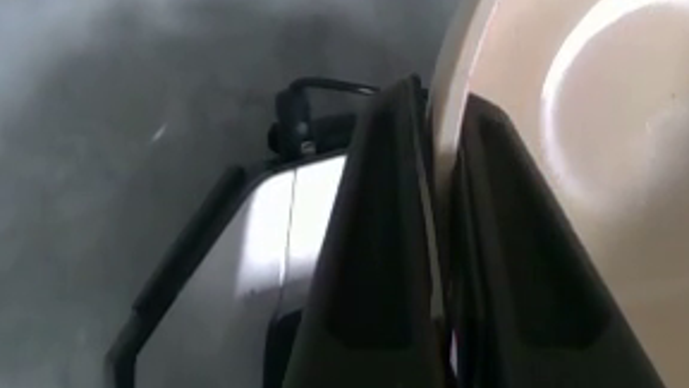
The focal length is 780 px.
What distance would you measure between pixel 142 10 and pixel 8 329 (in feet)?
1.005

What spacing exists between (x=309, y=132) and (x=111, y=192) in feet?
0.807

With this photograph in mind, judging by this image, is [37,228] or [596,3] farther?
[37,228]

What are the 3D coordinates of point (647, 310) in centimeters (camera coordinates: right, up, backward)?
(6.4, -2.4, -16.3)

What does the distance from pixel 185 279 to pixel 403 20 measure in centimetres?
39.1

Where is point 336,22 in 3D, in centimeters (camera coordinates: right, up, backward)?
(-0.7, 16.9, -76.1)

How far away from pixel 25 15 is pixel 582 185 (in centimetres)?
60.2

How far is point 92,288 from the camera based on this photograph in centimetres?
73.1

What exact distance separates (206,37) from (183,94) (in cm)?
5.7

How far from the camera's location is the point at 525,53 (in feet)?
0.480

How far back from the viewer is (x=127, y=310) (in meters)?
0.748

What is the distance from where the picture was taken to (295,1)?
739 millimetres

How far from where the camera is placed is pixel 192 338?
20.62 inches

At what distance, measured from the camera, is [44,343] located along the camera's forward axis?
0.727 meters

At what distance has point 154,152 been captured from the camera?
2.363 feet

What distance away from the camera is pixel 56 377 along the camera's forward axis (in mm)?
741

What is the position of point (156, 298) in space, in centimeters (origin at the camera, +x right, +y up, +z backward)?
(-12.5, -6.9, -53.2)

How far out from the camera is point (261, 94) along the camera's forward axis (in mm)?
748

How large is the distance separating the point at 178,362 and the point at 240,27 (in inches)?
13.13

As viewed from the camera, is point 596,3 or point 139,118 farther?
point 139,118
